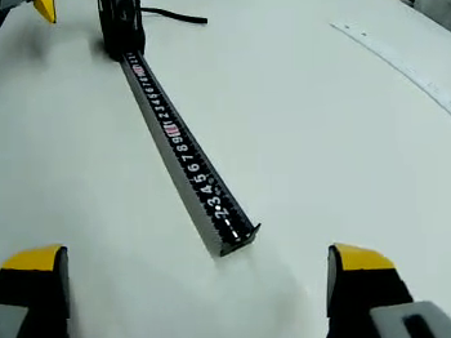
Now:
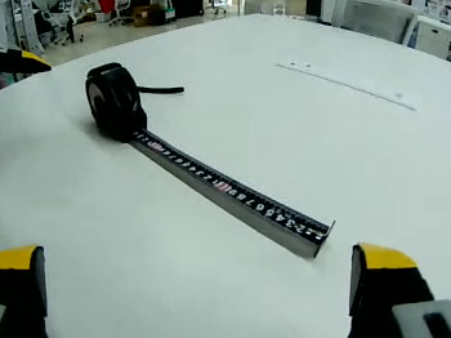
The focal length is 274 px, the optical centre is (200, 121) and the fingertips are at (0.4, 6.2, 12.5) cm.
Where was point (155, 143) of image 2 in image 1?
[139, 67]
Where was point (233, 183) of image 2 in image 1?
[184, 130]
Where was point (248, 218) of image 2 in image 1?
[177, 177]
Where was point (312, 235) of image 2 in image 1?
[230, 228]
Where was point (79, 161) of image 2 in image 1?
[69, 69]
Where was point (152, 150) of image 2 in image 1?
[133, 73]
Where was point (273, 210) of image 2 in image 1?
[205, 177]
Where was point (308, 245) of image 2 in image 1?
[216, 239]
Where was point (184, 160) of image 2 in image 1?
[155, 91]
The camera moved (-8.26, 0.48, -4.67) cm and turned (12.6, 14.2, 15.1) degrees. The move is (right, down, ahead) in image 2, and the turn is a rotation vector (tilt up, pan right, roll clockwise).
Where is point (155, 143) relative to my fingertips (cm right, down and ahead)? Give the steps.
In image 1: (139, 67)
Lens distortion: small
Without the rotation = (139, 67) rotated by (-12.6, -14.2, -15.1) degrees = (59, 154)
Shift in x = 59 - 155 = -96 px
Pixels from centre = 59 - 200 = -141 px
Depth = (focal length · move right - pixels from centre · move ahead) / shift = (274 · (-8.26) - (-141) · (-4.67)) / (-96) = (-2263.24 - 658.47) / (-96) = -2921.71 / (-96) = 30.4 cm
Right of the camera ≈ -5.0 cm
Down from the camera ≈ 2.6 cm
Offset = (right, down, depth) - fingertips = (-5.0, 2.6, 30.4) - (0.4, 6.2, 12.5) = (-5.4, -3.6, 17.9) cm
Would closing now pinch that exact spot? no
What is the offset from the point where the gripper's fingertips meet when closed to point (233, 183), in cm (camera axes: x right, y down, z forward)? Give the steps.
In image 1: (184, 130)
Lens distortion: small
Without the rotation = (184, 130) rotated by (-12.6, -14.2, -15.1) degrees = (124, 207)
Shift in x = 124 - 233 = -109 px
Pixels from centre = 124 - 200 = -76 px
Depth = (focal length · move right - pixels from centre · move ahead) / shift = (274 · (-8.26) - (-76) · (-4.67)) / (-109) = (-2263.24 - 354.92) / (-109) = -2618.16 / (-109) = 24.0 cm
Right of the camera ≈ 3.0 cm
Down from the camera ≈ 5.6 cm
Offset = (right, down, depth) - fingertips = (3.0, 5.6, 24.0) - (0.4, 6.2, 12.5) = (2.6, -0.6, 11.5) cm
Would closing now pinch that exact spot? no
